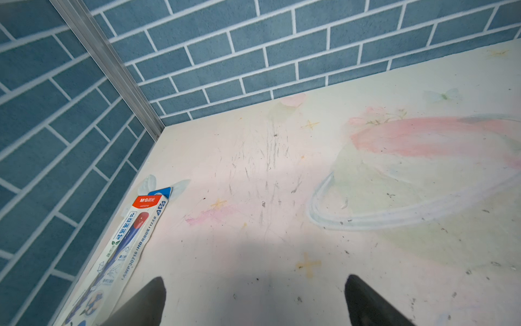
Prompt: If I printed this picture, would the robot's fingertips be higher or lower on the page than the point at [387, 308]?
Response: In the picture, the robot's fingertips appear higher than the point at [387, 308].

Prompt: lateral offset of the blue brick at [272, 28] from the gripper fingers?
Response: 3.5 cm right, approximately.

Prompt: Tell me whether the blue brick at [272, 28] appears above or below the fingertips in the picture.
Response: In the picture, the blue brick at [272, 28] is above the fingertips.

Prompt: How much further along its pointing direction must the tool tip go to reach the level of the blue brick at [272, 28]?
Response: The blue brick at [272, 28] is 37.9 cm ahead.

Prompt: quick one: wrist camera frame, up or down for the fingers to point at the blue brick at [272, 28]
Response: Should be up.

